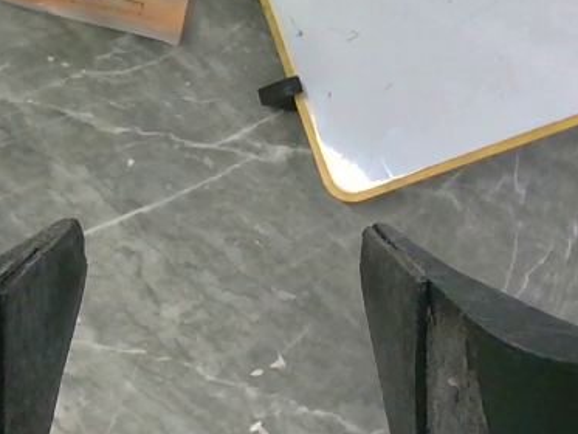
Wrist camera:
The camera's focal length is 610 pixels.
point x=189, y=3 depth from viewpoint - 45 cm
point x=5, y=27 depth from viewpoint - 40 cm
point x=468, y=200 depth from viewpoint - 49 cm
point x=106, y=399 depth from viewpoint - 36 cm
